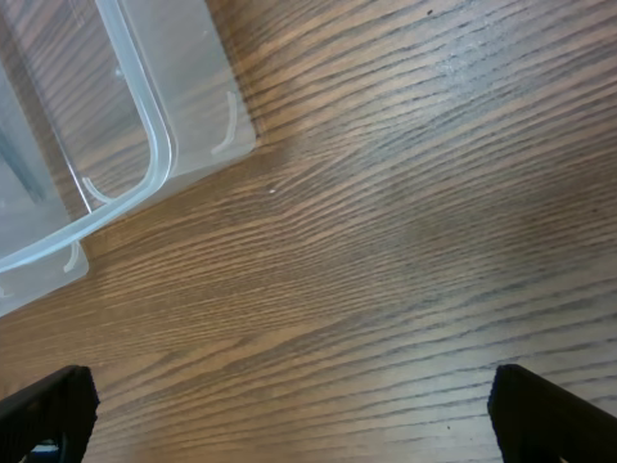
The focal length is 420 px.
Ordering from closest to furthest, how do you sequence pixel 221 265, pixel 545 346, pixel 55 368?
pixel 545 346 → pixel 221 265 → pixel 55 368

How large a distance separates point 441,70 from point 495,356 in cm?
15.0

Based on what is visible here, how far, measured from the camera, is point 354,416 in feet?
0.876

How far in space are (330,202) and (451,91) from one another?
84mm

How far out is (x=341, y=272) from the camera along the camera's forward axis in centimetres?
24.7

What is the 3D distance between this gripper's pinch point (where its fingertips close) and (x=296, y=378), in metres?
0.194

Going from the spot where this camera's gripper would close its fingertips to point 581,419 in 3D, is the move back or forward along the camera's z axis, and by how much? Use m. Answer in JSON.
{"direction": "back", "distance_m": 0.026}

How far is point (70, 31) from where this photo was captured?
28.2 centimetres

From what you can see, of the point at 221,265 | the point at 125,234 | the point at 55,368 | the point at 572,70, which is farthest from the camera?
the point at 55,368

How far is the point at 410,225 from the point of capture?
0.225m

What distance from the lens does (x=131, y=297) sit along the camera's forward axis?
320mm

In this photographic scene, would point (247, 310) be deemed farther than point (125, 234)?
No

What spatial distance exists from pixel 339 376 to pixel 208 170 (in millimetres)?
155

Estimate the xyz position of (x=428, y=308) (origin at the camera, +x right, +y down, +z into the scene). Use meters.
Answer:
(0.066, 0.042, 0.232)

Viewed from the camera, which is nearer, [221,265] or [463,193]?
[463,193]

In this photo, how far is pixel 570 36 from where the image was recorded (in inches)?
7.11

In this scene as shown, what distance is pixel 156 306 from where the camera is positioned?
313 millimetres

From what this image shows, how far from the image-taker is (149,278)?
12.13 inches

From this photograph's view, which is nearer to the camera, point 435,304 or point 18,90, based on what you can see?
point 435,304

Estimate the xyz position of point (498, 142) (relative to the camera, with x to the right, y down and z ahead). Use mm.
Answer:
(89, -42, 200)

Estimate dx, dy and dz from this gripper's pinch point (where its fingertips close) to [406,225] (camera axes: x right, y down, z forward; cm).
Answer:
(5.7, -3.8, 13.1)

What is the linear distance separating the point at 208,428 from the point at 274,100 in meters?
0.251

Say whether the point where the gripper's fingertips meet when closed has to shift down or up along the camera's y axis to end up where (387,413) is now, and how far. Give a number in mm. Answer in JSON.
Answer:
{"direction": "down", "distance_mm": 77}

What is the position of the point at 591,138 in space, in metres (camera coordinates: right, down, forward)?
(0.123, -0.041, 0.186)

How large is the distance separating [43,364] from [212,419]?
7.82 inches

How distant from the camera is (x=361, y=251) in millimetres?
239

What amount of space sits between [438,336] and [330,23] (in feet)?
0.581
